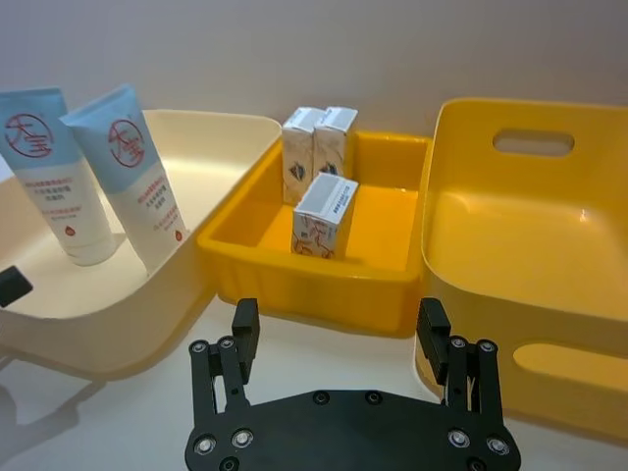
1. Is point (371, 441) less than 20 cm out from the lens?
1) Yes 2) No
1
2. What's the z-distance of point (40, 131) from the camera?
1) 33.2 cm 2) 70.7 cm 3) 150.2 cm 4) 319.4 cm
1
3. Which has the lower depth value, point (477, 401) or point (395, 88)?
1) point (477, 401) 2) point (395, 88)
1
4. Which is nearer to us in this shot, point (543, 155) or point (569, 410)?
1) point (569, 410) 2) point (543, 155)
1
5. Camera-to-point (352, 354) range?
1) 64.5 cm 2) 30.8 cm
2
